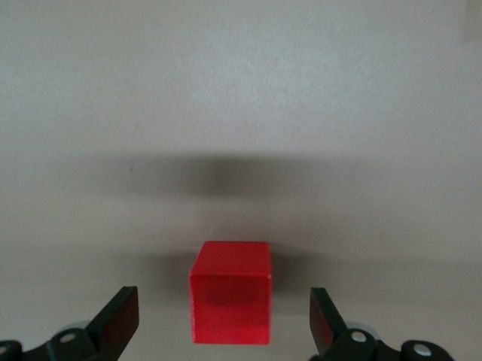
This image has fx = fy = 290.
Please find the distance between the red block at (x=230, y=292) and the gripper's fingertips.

8 mm

